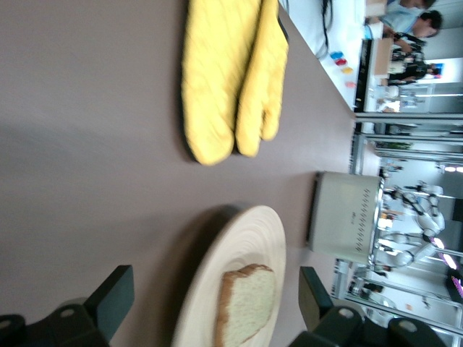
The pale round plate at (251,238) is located 26 cm from the end effector's fingertips.
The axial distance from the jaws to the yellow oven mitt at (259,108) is 22 cm.
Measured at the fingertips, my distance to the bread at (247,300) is 27 cm.
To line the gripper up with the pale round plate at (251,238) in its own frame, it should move 4 cm to the right and 5 cm down.
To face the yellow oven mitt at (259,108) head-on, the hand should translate 4 cm to the right and 13 cm up.
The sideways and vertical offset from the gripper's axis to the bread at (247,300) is 3 cm to the right and 14 cm down.
